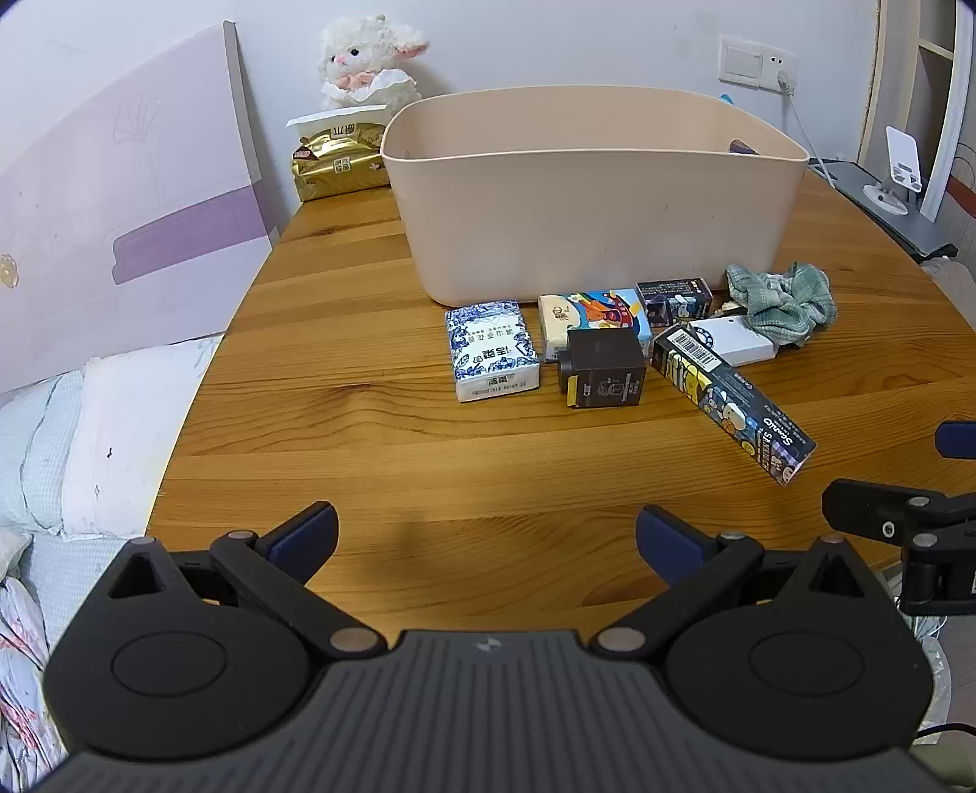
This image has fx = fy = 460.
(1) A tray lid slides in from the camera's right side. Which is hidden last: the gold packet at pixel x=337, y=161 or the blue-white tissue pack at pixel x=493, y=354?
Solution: the gold packet
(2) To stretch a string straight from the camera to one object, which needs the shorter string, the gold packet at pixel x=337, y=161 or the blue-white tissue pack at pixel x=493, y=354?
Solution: the blue-white tissue pack
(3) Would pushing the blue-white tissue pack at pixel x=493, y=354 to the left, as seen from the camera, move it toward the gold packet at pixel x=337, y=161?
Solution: yes
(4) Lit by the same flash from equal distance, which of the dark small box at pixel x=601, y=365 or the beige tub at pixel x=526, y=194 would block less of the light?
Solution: the dark small box
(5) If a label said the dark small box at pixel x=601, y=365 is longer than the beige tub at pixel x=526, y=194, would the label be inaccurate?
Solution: yes
